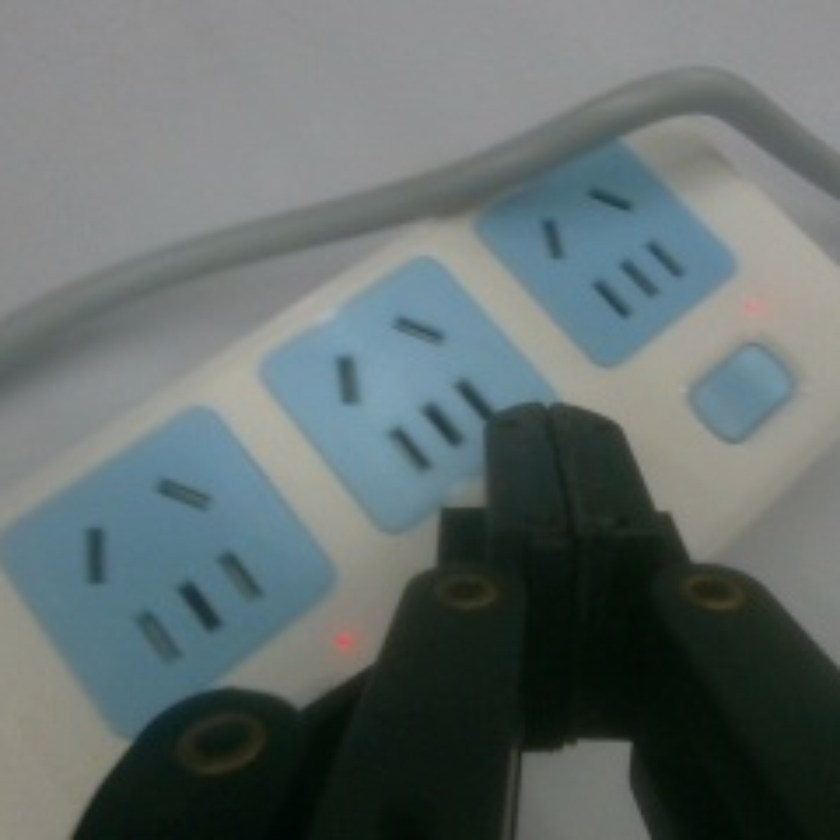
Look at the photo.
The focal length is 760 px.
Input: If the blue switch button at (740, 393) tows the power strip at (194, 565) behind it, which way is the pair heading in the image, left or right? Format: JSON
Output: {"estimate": "right"}
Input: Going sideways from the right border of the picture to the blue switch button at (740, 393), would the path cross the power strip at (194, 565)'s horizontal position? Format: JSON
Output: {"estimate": "no"}
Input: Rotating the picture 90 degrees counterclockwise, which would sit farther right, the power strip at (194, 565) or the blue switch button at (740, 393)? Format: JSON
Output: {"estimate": "the power strip"}
